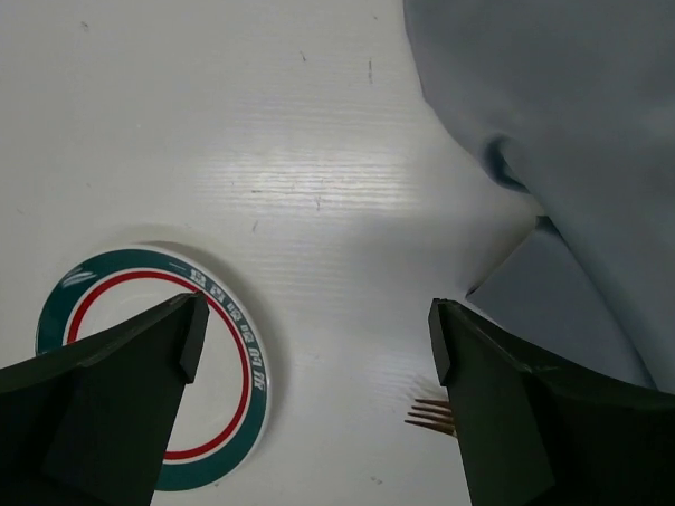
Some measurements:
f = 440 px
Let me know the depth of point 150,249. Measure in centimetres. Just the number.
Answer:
32.3
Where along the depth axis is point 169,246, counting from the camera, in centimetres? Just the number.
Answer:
33.5
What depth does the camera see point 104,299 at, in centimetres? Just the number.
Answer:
34.9
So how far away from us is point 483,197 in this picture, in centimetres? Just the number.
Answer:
28.4
